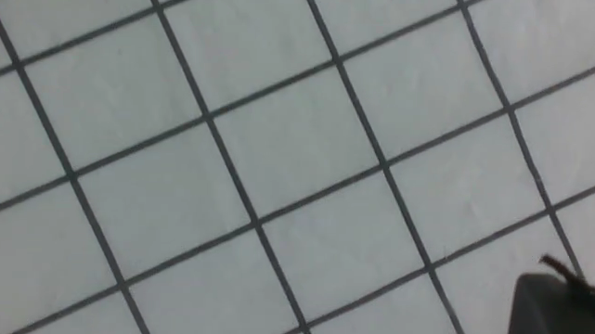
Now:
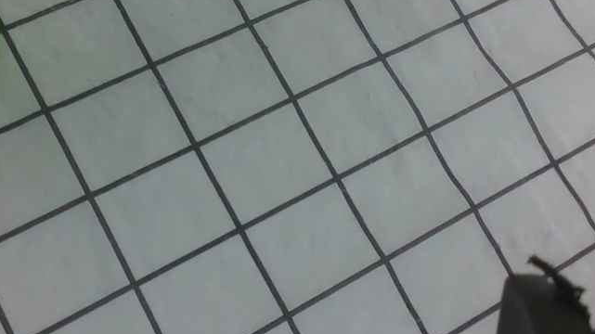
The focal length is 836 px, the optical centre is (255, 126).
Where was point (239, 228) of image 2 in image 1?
[335, 60]
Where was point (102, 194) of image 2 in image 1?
[173, 7]
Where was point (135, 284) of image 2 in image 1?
[208, 116]
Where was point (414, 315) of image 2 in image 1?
[534, 174]
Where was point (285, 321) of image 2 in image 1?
[380, 171]
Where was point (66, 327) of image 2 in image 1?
[126, 161]
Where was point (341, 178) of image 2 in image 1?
[467, 6]
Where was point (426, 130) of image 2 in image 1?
out of view
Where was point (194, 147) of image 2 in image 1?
out of view
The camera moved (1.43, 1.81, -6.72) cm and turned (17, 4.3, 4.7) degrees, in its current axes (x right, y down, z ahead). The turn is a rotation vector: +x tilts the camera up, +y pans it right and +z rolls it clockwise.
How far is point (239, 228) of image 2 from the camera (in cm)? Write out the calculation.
In image 1: (335, 60)
Lens distortion: small
Without the rotation = (335, 60) rotated by (-17, -4.3, -4.7) degrees = (277, 307)
Disparity in y = 307 - 228 = 79 px
Pixels from centre = 307 - 126 = 181 px
Depth = (focal length * move down - pixels from centre * move ahead) / disparity = (836 * 1.81 - 181 * (-6.72)) / 79 = (1513.16 - (-1216.32)) / 79 = 2729.48 / 79 = 34.6 cm
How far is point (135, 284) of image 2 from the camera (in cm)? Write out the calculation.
In image 1: (208, 116)
Lens distortion: small
Without the rotation = (208, 116) rotated by (-17, -4.3, -4.7) degrees = (151, 378)
Disparity in y = 378 - 284 = 94 px
Pixels from centre = 378 - 126 = 252 px
Depth = (focal length * move down - pixels from centre * move ahead) / disparity = (836 * 1.81 - 252 * (-6.72)) / 94 = (1513.16 - (-1693.44)) / 94 = 3206.6 / 94 = 34.1 cm
